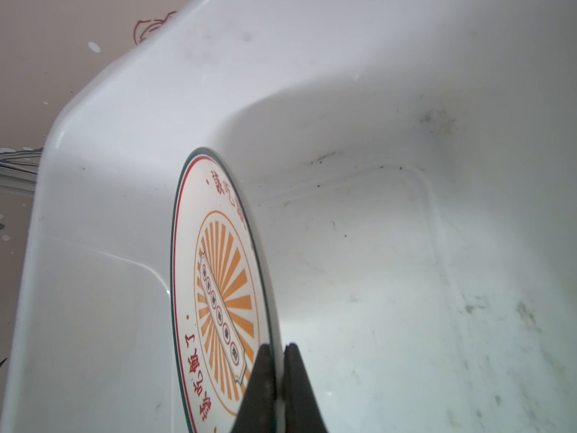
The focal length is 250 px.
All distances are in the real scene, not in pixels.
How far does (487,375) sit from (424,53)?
0.18 m

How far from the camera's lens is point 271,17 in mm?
118

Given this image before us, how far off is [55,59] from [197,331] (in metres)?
0.30

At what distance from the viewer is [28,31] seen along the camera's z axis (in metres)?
0.22

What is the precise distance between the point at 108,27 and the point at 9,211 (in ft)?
1.61

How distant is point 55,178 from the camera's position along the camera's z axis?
18.4 centimetres

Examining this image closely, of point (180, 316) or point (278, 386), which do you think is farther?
point (180, 316)

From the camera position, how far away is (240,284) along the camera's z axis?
14.3 centimetres

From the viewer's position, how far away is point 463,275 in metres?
0.17

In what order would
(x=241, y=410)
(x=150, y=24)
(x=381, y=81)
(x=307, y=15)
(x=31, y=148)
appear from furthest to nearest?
(x=31, y=148) > (x=150, y=24) > (x=381, y=81) > (x=307, y=15) > (x=241, y=410)

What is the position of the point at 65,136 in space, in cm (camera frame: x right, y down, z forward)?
(-16.8, -5.6, 18.2)

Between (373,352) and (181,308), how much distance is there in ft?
0.50

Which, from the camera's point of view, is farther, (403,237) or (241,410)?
(403,237)

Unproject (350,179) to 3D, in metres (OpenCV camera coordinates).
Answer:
(0.051, -0.029, 0.212)

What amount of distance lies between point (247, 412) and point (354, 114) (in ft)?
0.59

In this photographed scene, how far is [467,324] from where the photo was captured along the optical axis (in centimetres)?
16.4

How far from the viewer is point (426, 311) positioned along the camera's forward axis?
0.18 metres

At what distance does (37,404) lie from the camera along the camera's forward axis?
0.517 ft

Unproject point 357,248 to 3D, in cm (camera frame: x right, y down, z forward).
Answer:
(5.4, 2.3, 20.1)

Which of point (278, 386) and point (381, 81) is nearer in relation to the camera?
point (278, 386)

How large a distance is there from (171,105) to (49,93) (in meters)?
0.26

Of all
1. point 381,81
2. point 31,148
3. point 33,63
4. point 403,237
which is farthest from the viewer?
point 31,148

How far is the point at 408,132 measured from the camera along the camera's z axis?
19.2 cm
